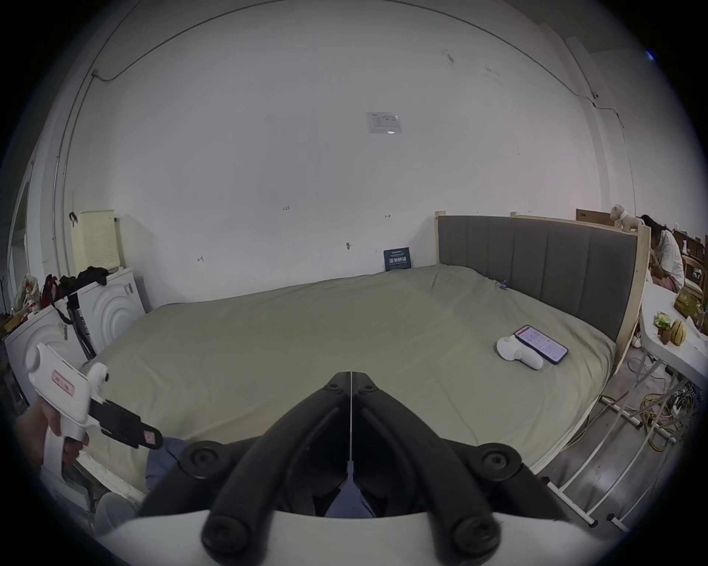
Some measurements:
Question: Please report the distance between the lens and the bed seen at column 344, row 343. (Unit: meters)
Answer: 0.571 m

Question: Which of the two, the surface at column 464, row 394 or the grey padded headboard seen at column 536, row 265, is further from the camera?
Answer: the grey padded headboard seen at column 536, row 265

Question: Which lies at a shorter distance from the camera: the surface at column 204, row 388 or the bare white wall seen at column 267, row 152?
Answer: the surface at column 204, row 388

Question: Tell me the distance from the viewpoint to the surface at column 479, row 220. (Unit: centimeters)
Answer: 82.7 cm

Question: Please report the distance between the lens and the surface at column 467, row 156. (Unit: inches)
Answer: 48.0 in

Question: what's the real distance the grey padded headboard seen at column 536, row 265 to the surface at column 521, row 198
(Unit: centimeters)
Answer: 140.2 cm

